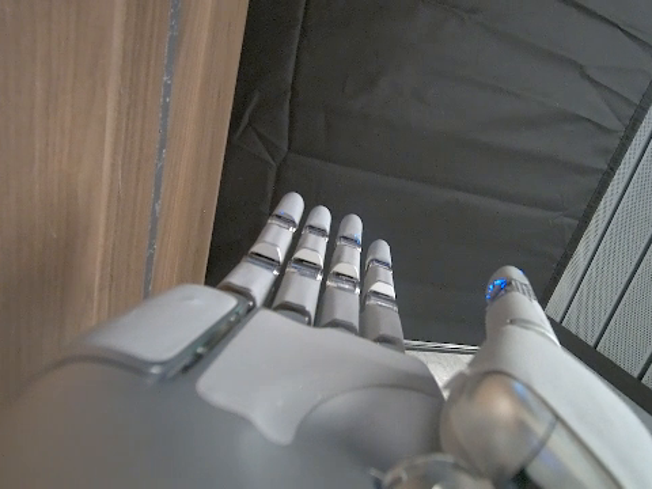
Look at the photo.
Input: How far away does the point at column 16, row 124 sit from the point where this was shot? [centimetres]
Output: Approximately 17.4 centimetres.
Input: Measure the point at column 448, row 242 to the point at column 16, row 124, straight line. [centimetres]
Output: The distance is about 65.9 centimetres.
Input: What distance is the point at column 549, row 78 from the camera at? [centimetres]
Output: Close to 56.0 centimetres.
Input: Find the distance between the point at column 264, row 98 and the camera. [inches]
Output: Maybe 22.0 inches.
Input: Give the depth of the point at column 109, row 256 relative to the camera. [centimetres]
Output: That's 28.0 centimetres.
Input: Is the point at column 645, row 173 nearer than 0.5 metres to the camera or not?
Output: no
